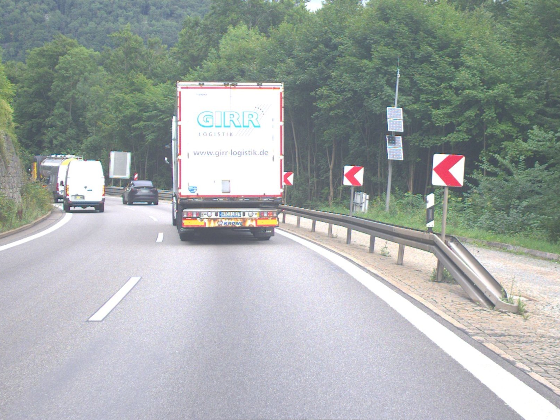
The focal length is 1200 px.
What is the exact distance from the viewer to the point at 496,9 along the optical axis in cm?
7885

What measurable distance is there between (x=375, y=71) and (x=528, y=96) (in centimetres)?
906

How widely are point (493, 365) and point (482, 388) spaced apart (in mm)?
1184

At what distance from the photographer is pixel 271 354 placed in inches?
428

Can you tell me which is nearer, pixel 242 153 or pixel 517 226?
pixel 242 153

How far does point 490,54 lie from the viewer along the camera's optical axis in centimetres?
6587

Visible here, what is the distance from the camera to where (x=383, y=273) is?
20.2 m

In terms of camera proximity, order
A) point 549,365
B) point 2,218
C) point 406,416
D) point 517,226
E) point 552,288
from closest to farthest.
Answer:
1. point 406,416
2. point 549,365
3. point 552,288
4. point 2,218
5. point 517,226

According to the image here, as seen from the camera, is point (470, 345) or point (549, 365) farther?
point (470, 345)

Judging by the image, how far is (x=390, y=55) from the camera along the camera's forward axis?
68.2 metres

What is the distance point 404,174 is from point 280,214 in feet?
150

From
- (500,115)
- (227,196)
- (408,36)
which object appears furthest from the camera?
(408,36)

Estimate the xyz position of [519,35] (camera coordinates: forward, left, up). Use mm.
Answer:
(74474, -14948, 10796)

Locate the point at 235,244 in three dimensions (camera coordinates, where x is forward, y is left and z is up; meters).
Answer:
(29.71, 1.11, -0.84)

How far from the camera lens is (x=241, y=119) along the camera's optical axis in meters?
28.1

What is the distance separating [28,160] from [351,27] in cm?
2932

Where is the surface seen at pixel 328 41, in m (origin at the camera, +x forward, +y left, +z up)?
(78.75, -3.22, 11.00)

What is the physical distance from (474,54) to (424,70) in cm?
300

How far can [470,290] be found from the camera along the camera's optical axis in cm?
1813

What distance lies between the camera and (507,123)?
6513cm

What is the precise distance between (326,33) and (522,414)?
71.7 metres

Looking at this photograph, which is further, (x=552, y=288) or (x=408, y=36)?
(x=408, y=36)

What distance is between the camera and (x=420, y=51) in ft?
226
